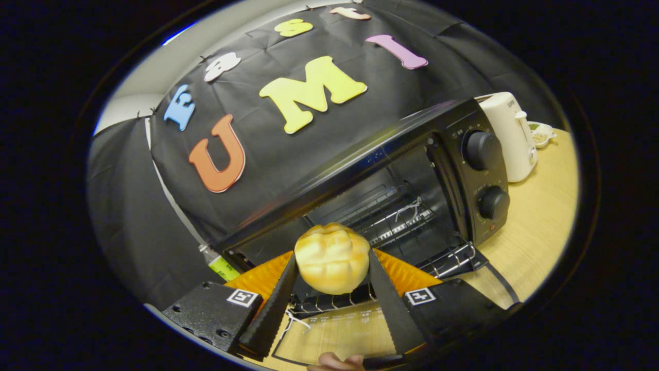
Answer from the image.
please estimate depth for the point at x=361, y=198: About 35.0 cm.
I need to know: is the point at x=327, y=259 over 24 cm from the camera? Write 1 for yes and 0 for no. 0
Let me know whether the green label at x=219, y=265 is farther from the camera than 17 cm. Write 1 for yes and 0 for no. 1
